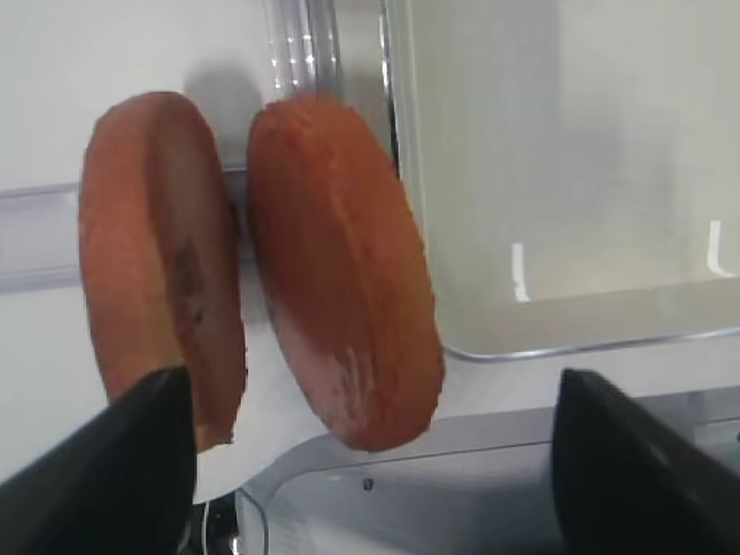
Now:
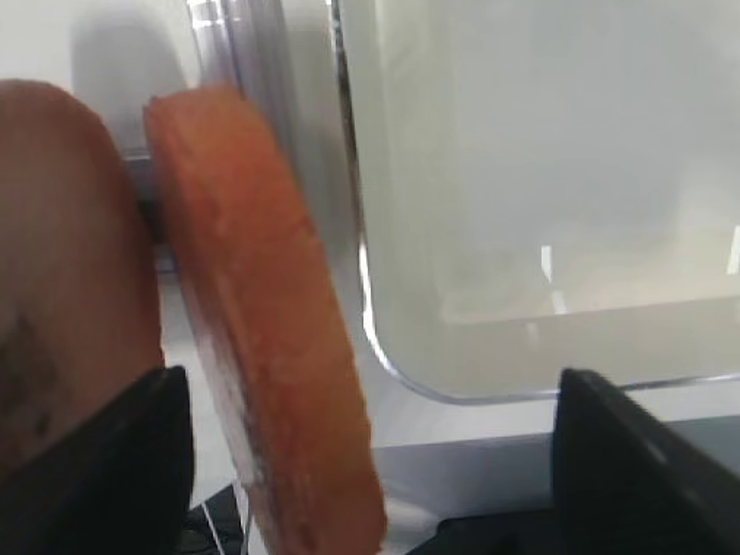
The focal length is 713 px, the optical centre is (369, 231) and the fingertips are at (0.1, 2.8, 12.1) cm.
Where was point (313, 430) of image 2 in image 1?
[398, 292]
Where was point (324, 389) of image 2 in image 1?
[406, 265]
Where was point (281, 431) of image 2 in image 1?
[377, 291]
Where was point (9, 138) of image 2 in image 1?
[176, 124]
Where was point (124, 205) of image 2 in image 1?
[223, 198]
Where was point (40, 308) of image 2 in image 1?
[195, 238]
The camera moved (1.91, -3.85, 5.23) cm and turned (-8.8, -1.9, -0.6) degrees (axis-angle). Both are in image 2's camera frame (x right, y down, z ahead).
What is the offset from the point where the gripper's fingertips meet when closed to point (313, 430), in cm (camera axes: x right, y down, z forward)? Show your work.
Match in image 1: (398, 292)
Lens distortion: small
With the camera's turn undone = (398, 292) rotated by (8.8, 1.9, 0.6) degrees = (422, 183)
Shift in y = 183 - 430 = -247 px
Pixels from centre = 183 - 231 = -48 px
Depth = (focal length * move down - pixels from centre * move ahead) / shift = (713 * (-3.85) - (-48) * 5.23) / (-247) = (-2745.05 - (-251.04)) / (-247) = -2494.01 / (-247) = 10.1 cm
Right of the camera = (x - centre x) * depth / focal length = (313 - 369) * 10.1 / 713 = -0.8 cm
Down from the camera = (y - centre y) * depth / focal length = (430 - 231) * 10.1 / 713 = 2.8 cm
Offset = (right, down, depth) - fingertips = (-0.8, 2.8, 10.1) - (0.1, 2.8, 12.1) = (-0.9, 0.0, -2.0) cm
Between the fingers? yes
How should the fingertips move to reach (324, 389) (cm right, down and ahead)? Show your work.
Match in image 1: (406, 265)
Lens distortion: small
With the camera's turn undone = (406, 265) rotated by (8.8, 1.9, 0.6) degrees = (430, 156)
Shift in y = 156 - 389 = -233 px
Pixels from centre = 156 - 231 = -75 px
Depth = (focal length * move down - pixels from centre * move ahead) / shift = (713 * (-3.85) - (-75) * 5.23) / (-233) = (-2745.05 - (-392.25)) / (-233) = -2352.8 / (-233) = 10.1 cm
Right of the camera = (x - centre x) * depth / focal length = (324 - 369) * 10.1 / 713 = -0.6 cm
Down from the camera = (y - centre y) * depth / focal length = (389 - 231) * 10.1 / 713 = 2.2 cm
Offset = (right, down, depth) - fingertips = (-0.6, 2.2, 10.1) - (0.1, 2.8, 12.1) = (-0.7, -0.6, -2.0) cm
Between the fingers? maybe
